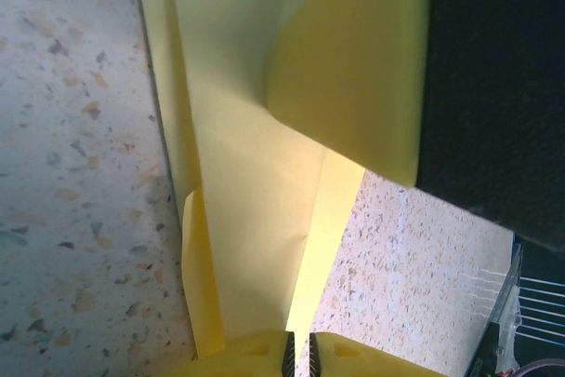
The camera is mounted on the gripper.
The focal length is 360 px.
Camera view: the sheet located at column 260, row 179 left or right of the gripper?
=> left
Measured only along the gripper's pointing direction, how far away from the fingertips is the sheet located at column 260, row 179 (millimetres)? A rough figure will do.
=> 13
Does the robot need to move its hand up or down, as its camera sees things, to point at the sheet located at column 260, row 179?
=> up
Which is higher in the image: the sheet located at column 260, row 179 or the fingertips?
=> the sheet located at column 260, row 179
